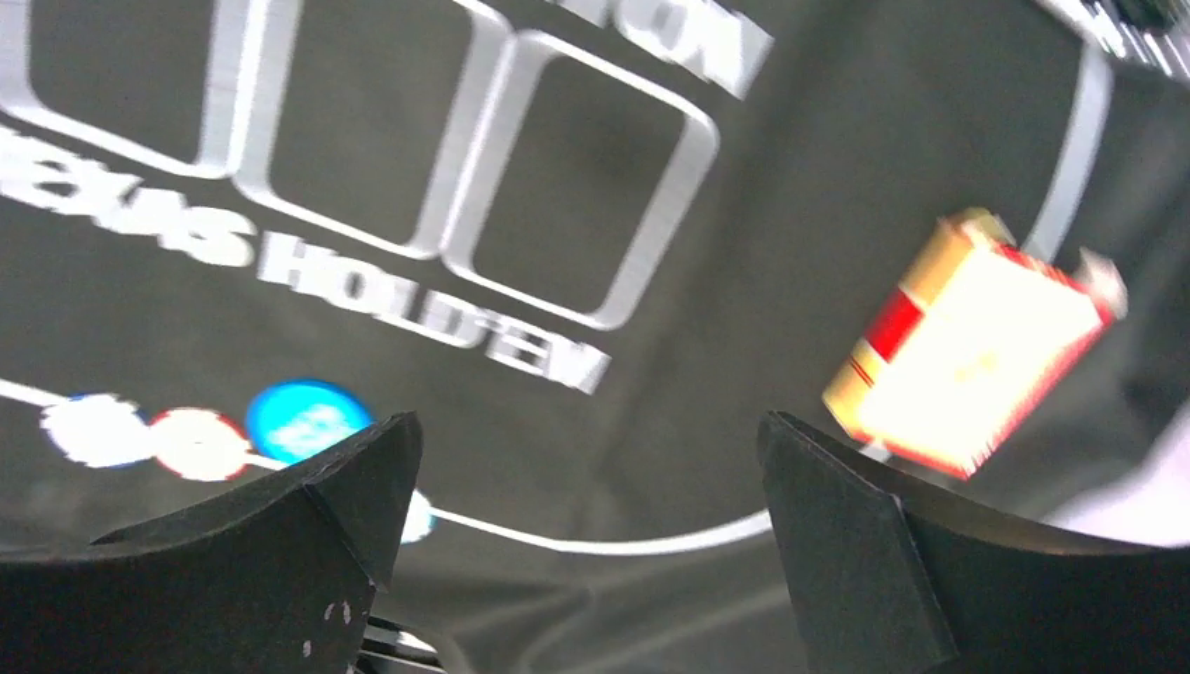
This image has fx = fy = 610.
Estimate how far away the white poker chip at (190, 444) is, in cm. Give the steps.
Physical size: about 4.3 cm
Opposite edges: (153, 444), (249, 444)
Size in pixels = 249 - 153 = 96 px
Depth = focal length * physical size / size in pixels = 610 * 4.3 / 96 = 27.3 cm
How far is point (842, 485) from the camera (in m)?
0.095
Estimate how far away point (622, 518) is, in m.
0.308
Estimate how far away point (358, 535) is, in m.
0.113
